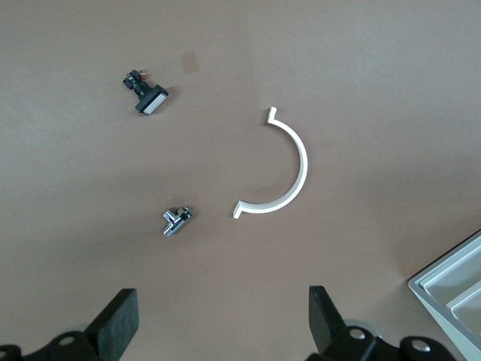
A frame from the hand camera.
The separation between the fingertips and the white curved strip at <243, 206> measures 34.2cm.
